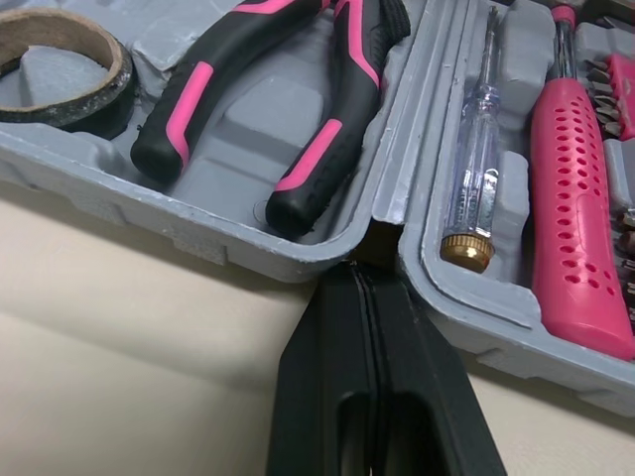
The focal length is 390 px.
| distance between the spot at [419, 25] and the case at [248, 238] | 3.8 in |
| distance the spot at [555, 29] to the spot at [105, 253] | 7.2 in |
| lens-to-case at [248, 238] distance | 3.2 in |
| the spot at [105, 253] camera distance | 3.7 in |
| the spot at [596, 88] distance from lens | 5.6 in |
